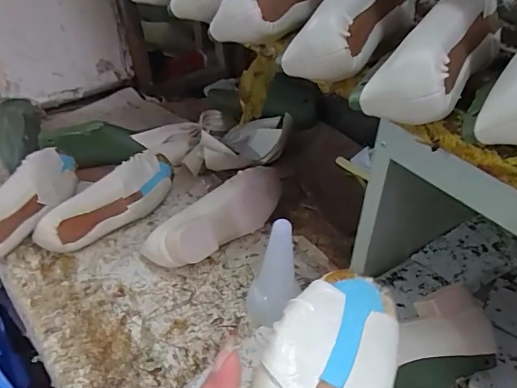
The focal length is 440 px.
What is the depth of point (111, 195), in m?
0.608
